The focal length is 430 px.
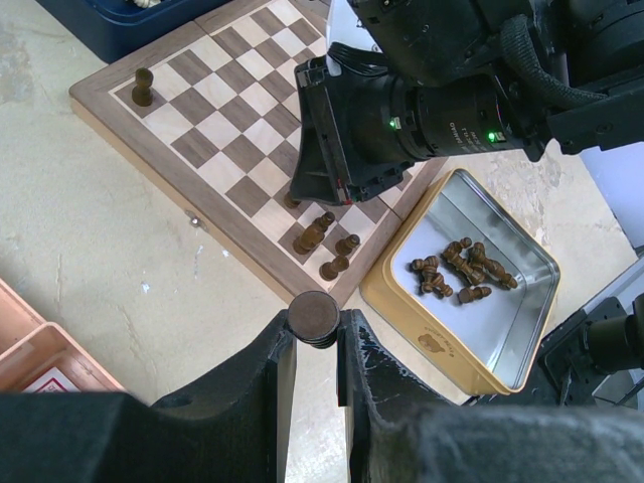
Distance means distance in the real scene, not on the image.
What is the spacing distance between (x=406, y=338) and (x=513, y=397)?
0.475 feet

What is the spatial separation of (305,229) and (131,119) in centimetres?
17.3

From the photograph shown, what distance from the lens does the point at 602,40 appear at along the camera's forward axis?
170mm

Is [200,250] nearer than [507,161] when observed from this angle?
Yes

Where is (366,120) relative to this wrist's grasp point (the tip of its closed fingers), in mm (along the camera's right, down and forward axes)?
(27, -101, 118)

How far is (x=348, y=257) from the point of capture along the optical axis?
0.408m

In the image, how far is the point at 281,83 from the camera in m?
0.448

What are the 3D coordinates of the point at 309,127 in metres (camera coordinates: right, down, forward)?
(-0.009, -0.082, 0.314)

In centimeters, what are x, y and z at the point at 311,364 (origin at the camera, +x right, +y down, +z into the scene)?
(-0.9, 10.9, 38.4)

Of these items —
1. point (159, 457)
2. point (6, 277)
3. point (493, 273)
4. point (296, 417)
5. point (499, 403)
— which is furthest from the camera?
point (493, 273)

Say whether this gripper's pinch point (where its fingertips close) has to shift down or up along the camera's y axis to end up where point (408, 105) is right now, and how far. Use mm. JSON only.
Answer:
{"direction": "up", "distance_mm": 104}

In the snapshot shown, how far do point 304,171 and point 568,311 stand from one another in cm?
42.4

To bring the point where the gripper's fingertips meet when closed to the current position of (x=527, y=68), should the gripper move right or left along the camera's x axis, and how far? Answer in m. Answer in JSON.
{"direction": "right", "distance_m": 0.086}

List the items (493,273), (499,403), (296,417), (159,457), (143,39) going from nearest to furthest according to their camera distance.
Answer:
(159,457) → (296,417) → (143,39) → (499,403) → (493,273)

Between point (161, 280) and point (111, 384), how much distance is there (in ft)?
0.331

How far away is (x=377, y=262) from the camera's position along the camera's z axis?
420mm

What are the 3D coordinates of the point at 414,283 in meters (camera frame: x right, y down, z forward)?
(0.100, 0.045, 0.461)

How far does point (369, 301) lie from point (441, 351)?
8.5 cm

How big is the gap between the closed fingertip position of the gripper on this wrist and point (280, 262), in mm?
233

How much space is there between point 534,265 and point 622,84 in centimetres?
37.6

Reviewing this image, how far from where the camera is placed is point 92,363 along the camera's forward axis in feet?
0.832

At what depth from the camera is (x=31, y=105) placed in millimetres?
363

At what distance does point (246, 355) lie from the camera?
0.100 metres

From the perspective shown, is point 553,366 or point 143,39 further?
point 553,366

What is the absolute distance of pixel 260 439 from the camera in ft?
0.230

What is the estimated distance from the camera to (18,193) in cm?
33.6

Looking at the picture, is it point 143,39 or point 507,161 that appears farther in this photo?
point 507,161
